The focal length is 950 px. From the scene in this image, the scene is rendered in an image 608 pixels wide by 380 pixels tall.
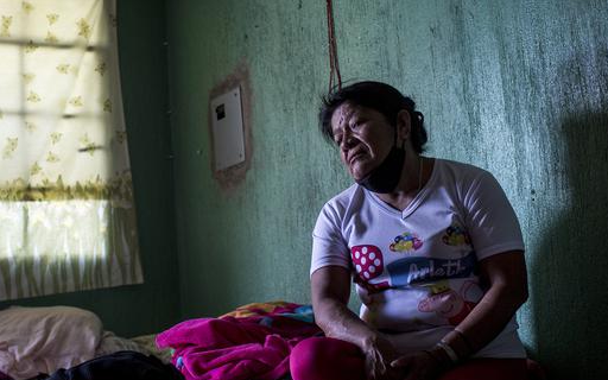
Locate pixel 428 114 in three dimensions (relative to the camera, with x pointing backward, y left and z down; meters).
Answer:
(-3.08, -0.40, -0.24)

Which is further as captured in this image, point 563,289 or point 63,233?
point 63,233

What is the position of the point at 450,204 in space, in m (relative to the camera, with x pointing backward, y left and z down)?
(-2.39, -0.36, 0.04)

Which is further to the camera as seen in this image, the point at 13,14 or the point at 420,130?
the point at 13,14

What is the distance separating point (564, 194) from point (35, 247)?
98.2 inches

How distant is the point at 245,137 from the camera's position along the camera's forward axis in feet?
13.4

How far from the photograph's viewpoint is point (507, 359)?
227cm

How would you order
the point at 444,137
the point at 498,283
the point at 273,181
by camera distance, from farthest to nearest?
the point at 273,181
the point at 444,137
the point at 498,283

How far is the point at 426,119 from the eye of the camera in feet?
10.1

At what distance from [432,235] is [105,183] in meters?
2.38

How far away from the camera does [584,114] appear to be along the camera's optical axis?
2527 millimetres

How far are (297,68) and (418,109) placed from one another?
0.77m

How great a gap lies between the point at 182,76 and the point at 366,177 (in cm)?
229

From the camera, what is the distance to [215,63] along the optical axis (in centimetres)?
433

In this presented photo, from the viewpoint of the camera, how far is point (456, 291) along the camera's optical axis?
7.71 ft

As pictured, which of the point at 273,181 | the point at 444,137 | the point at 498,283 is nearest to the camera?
the point at 498,283

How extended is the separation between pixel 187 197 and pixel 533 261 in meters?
2.24

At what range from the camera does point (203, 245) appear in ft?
14.5

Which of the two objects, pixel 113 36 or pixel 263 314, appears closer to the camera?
pixel 263 314

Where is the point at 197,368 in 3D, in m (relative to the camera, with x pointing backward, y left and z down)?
(-2.74, 0.30, 0.51)

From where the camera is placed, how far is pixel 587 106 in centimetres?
252

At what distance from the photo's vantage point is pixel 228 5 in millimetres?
4231

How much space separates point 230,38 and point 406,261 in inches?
81.4
